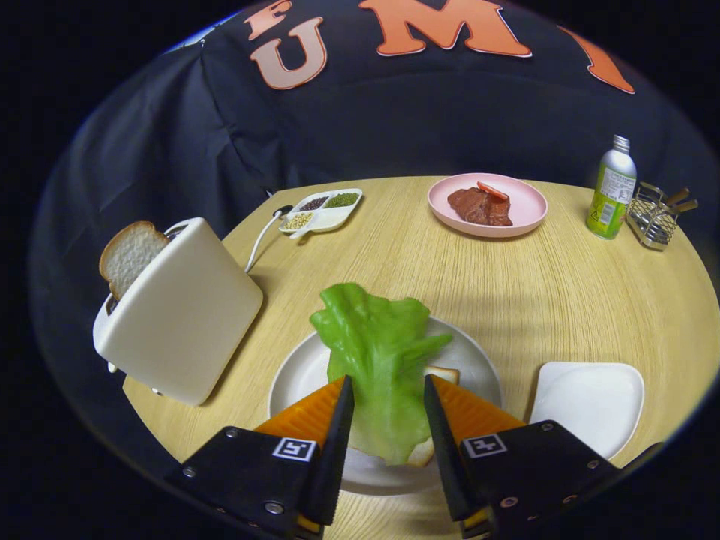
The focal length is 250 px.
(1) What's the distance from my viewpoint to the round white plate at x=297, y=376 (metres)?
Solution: 0.210 m
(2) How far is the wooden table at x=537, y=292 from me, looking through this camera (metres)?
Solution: 0.225 m
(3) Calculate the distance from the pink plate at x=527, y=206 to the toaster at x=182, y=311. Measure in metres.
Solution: 0.512 m
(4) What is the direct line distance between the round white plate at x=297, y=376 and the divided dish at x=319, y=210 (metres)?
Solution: 0.371 m
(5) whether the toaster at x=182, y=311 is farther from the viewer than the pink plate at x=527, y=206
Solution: No
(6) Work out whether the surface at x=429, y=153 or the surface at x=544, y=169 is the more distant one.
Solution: The surface at x=429, y=153
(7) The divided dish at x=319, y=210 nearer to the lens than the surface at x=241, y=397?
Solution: No
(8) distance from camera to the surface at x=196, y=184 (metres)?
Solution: 0.747 m
